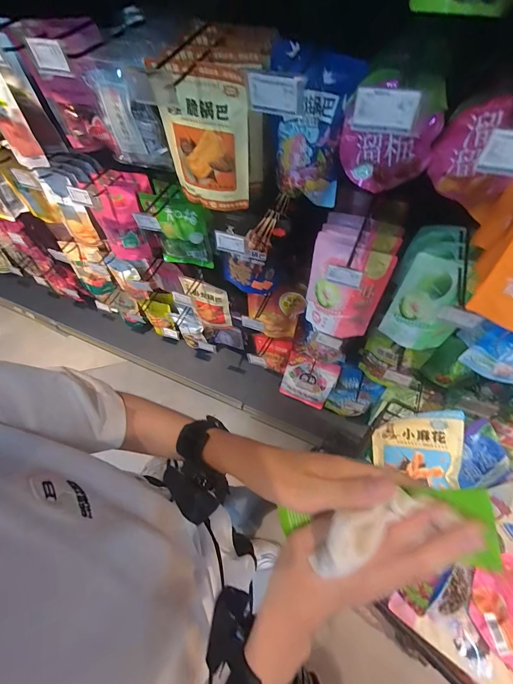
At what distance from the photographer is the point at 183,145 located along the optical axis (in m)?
0.644

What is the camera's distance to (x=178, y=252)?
0.962 metres

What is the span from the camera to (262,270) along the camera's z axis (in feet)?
2.797

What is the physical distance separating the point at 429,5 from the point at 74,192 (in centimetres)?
78.2

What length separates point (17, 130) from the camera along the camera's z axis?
76.7cm

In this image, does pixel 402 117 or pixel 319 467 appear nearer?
pixel 319 467

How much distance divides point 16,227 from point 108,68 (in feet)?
3.122

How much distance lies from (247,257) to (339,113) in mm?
384

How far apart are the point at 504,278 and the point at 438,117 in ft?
0.857

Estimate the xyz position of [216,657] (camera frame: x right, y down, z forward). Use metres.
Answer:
(-0.041, 0.320, 0.313)

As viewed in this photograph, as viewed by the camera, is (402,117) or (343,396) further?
(343,396)

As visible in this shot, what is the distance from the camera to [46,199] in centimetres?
100.4

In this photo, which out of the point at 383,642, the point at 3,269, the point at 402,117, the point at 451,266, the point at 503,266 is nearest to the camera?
the point at 402,117

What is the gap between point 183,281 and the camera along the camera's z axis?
1117mm

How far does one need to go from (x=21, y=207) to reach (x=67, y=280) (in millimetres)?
583

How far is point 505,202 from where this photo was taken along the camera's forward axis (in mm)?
517

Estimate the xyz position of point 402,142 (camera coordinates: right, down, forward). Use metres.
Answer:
(0.231, -0.317, 0.491)

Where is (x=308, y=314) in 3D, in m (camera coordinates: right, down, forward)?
(0.144, -0.077, 0.852)

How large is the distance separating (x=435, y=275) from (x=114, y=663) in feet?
2.433

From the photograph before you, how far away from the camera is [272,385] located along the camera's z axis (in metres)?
1.473

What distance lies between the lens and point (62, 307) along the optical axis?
1.931 metres

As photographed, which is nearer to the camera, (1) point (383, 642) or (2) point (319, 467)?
(2) point (319, 467)

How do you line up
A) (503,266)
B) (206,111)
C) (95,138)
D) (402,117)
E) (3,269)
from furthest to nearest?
(3,269) → (95,138) → (206,111) → (503,266) → (402,117)
